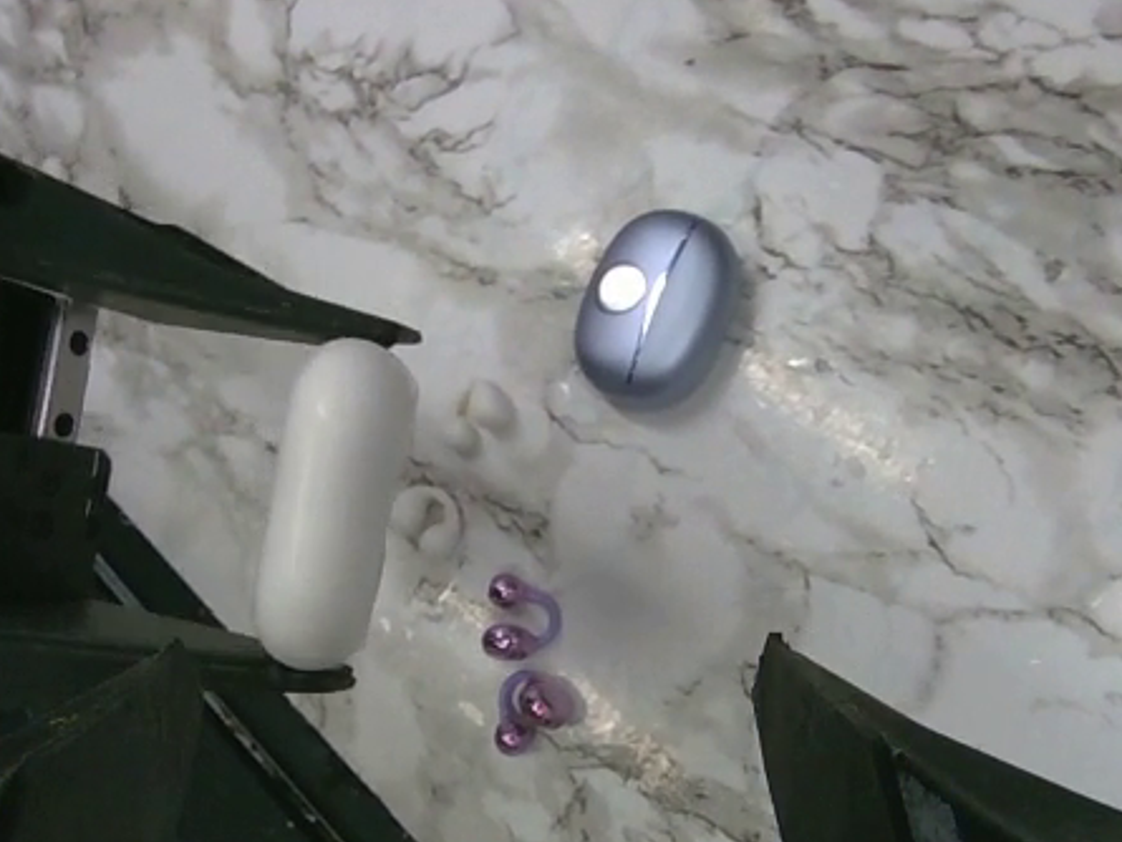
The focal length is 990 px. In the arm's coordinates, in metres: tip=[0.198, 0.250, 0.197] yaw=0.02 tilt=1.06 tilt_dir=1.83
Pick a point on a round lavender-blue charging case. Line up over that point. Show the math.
Round lavender-blue charging case: at (656, 306)
Where the gripper would land: (722, 673)
Offset right in the image ≈ -0.010 m
Offset up in the image ≈ 0.113 m
Image right, in the arm's axes = (cos(yaw), sin(yaw)) = (cos(0.02), sin(0.02)) = (1.000, 0.020)
Image up, in the arm's axes = (-sin(yaw), cos(yaw)) = (-0.020, 1.000)
Move = offset right * image right + offset up * image up = -0.010 * (1.000, 0.020) + 0.113 * (-0.020, 1.000) = (-0.012, 0.113) m
New position = tip + move = (0.198, 0.250) + (-0.012, 0.113) = (0.186, 0.363) m
Length of the move = sqrt((-0.012)^2 + 0.113^2) = 0.114 m
Lined up already (within 0.02 m)? 0.114 >= 0.02, so no
